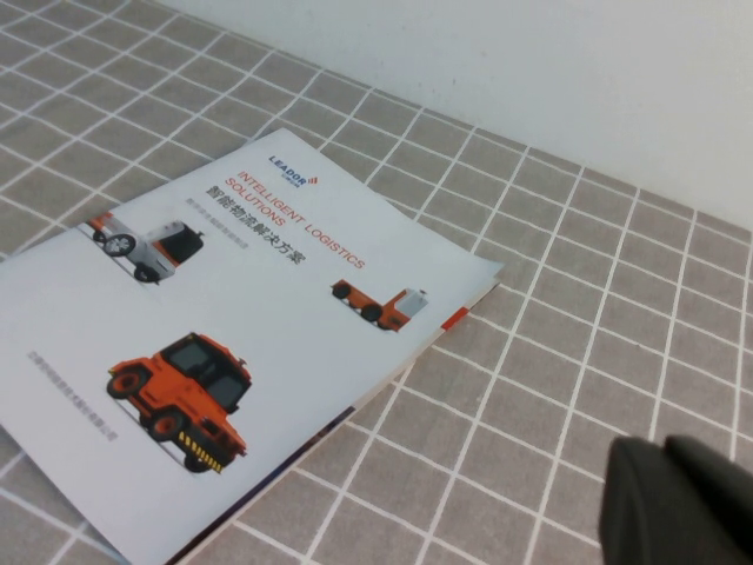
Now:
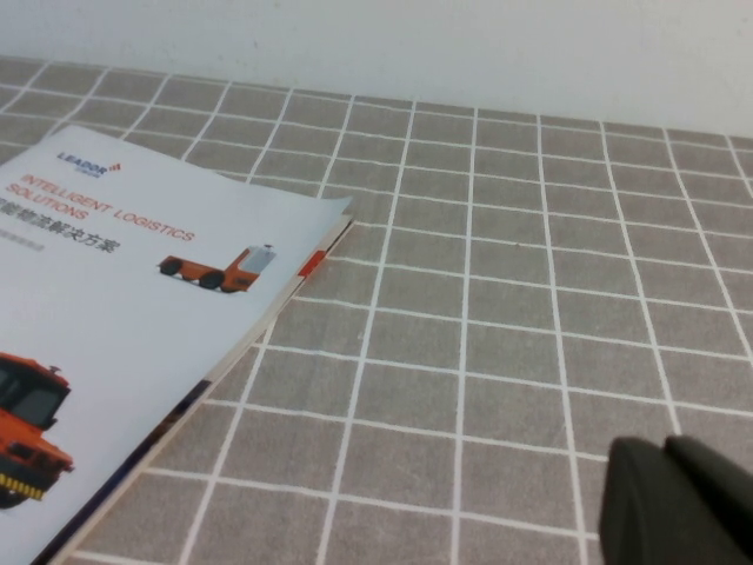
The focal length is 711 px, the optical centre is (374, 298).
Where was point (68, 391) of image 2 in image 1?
[250, 384]
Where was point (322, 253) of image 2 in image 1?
[466, 310]
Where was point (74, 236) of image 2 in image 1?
[272, 240]
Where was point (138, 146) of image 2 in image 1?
[333, 163]
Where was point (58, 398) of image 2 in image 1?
[242, 388]
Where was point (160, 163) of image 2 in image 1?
[349, 182]
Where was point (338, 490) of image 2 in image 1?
[433, 532]
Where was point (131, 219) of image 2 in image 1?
[317, 235]
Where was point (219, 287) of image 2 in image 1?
[376, 322]
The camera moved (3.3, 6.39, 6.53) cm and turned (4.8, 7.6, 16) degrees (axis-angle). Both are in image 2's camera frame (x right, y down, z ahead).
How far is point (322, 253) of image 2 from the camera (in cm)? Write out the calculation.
Match in image 1: (466, 310)
Lens distortion: small
With the camera's turn undone = (466, 310) rotated by (-4.8, -7.6, -16) degrees = (381, 356)
Parallax in y = 356 − 253 = 103 px
Pixels from centre = 356 − 298 = 58 px
Depth = (focal length × move down − pixels from centre × move ahead) ÷ parallax = (711 × 6.39 − 58 × 6.53) ÷ 103 = (4543.29 − 378.74) ÷ 103 = 4164.55 ÷ 103 = 40.4 cm
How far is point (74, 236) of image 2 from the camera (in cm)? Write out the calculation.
Match in image 1: (272, 240)
Lens distortion: small
With the camera's turn undone = (272, 240) rotated by (-4.8, -7.6, -16) degrees = (171, 343)
Parallax in y = 343 − 236 = 107 px
Pixels from centre = 343 − 298 = 45 px
Depth = (focal length × move down − pixels from centre × move ahead) ÷ parallax = (711 × 6.39 − 45 × 6.53) ÷ 107 = (4543.29 − 293.85) ÷ 107 = 4249.44 ÷ 107 = 39.7 cm
